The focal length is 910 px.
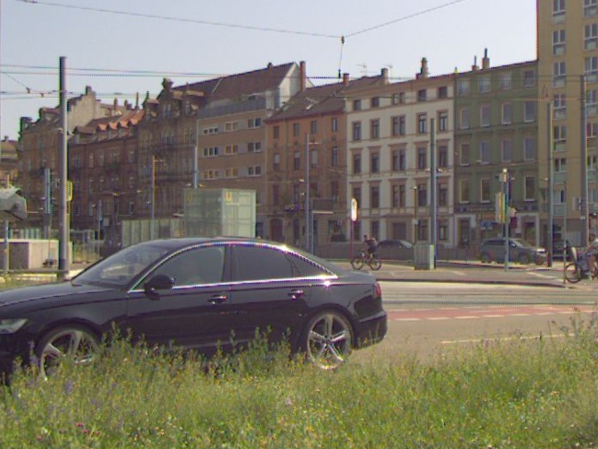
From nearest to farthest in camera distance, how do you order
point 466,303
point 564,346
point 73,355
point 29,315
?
point 73,355
point 29,315
point 564,346
point 466,303

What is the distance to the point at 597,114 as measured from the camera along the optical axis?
7673cm

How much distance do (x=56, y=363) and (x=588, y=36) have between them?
77.4 m

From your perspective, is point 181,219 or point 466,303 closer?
point 466,303

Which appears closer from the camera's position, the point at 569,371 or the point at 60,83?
the point at 569,371

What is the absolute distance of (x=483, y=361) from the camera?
7836mm

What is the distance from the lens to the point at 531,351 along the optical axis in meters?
8.05

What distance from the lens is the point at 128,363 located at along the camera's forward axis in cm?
702

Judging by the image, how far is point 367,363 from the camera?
25.6ft

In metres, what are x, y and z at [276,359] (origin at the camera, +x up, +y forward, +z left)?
(-1.08, 7.60, 0.20)

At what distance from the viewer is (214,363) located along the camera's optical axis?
749 centimetres

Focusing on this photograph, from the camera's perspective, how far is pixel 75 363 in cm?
685

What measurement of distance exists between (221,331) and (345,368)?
3.60 feet

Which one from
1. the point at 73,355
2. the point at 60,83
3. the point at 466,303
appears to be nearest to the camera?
the point at 73,355

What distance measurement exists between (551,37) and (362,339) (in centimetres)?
7677

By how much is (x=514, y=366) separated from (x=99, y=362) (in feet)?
11.2

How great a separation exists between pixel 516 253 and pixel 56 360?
2009 inches

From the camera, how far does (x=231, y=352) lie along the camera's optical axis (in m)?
7.56

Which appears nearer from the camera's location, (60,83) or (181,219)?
(60,83)

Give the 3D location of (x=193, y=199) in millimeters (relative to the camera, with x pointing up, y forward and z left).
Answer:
(1433, 54352, 6376)

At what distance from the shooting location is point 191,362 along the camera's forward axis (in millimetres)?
7407

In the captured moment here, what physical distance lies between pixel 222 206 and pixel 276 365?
1808 inches

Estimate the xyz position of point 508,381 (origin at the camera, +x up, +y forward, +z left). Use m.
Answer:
(-1.25, 7.60, -1.73)
